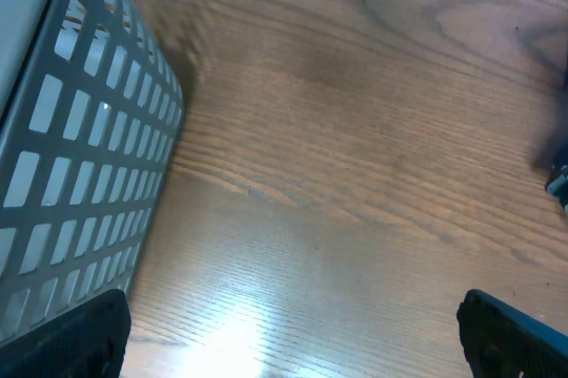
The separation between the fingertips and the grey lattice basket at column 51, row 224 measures 16.2 centimeters.
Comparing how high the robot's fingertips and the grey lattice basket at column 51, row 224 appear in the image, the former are lower.
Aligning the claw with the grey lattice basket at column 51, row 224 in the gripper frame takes 13.2 centimeters to the left and 2.8 centimeters down.
